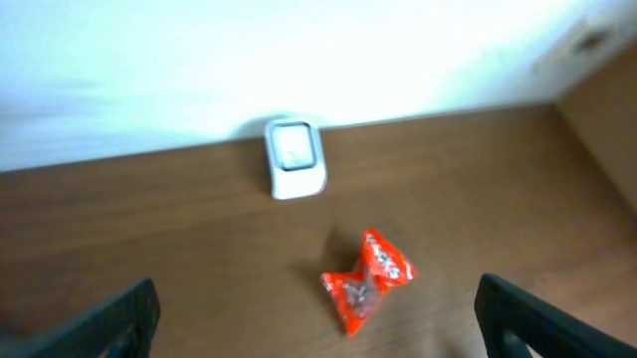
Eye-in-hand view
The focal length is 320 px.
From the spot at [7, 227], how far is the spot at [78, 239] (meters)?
Approximately 0.10 m.
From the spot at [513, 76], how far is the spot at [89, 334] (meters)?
Approximately 0.89 m.
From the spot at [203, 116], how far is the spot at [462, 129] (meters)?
Approximately 0.59 m.
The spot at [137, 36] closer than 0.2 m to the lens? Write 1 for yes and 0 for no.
0
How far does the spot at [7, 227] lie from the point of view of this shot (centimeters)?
Approximately 47 cm.
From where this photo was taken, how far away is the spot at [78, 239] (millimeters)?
Approximately 487 mm.
